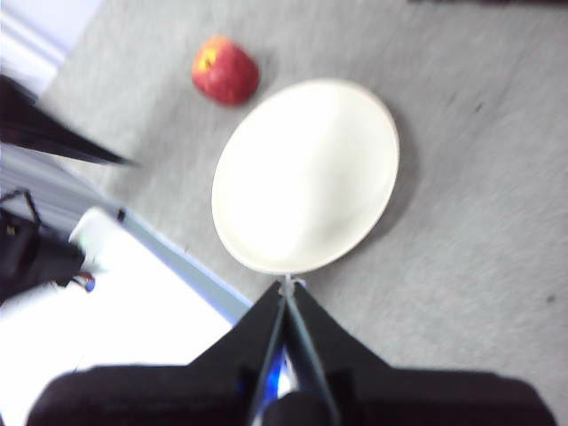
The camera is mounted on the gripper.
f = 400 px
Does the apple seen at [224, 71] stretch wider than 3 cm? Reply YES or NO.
YES
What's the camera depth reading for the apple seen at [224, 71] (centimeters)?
That's 44.3 cm.
